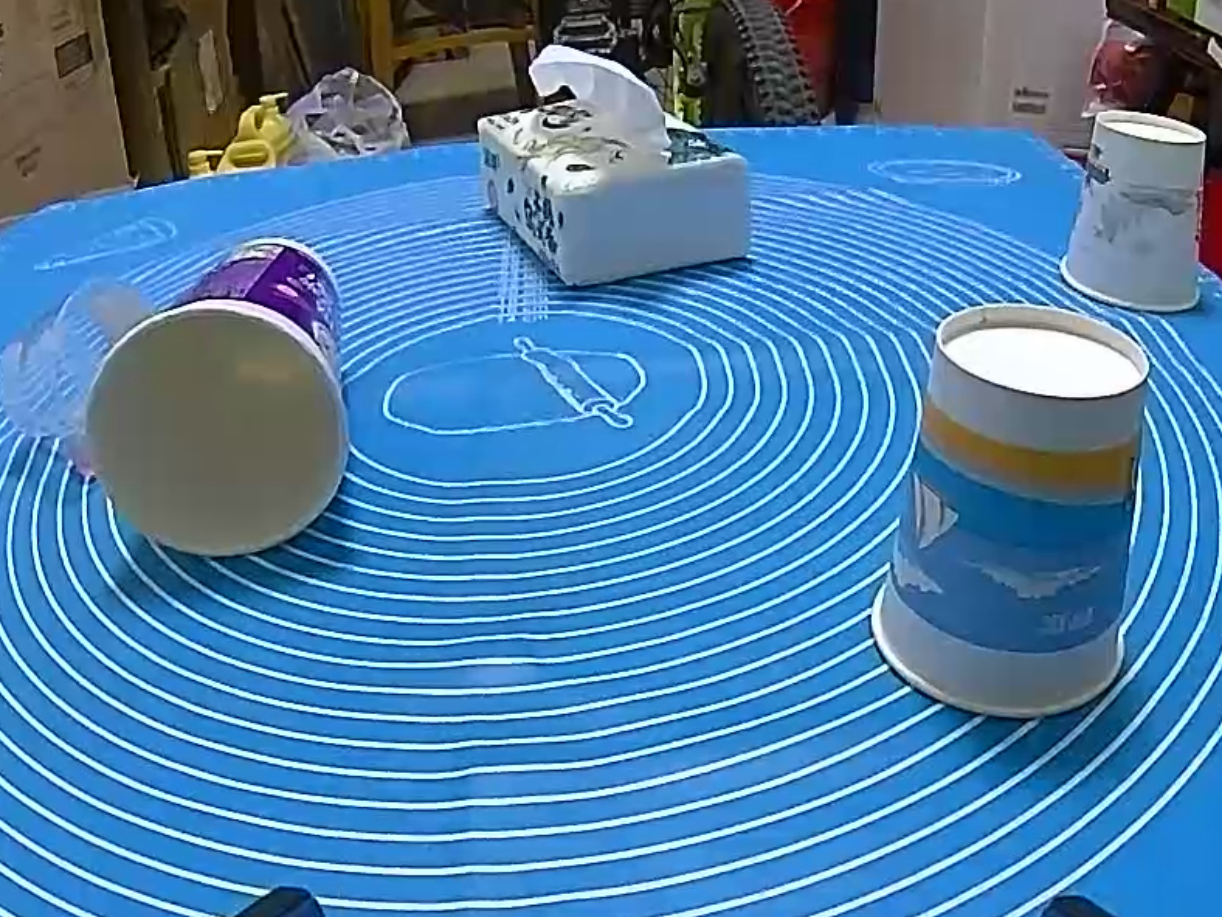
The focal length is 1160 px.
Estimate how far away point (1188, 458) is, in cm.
37.7
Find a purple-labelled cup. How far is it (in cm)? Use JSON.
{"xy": [216, 430], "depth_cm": 31.4}
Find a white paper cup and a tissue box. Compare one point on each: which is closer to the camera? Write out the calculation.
White paper cup: pixel (999, 605), depth ~ 26.5 cm
Tissue box: pixel (577, 199), depth ~ 45.6 cm
Compare the depths: 26.5 < 45.6
Closer: white paper cup
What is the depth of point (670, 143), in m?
0.477
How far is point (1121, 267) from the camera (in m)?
0.464
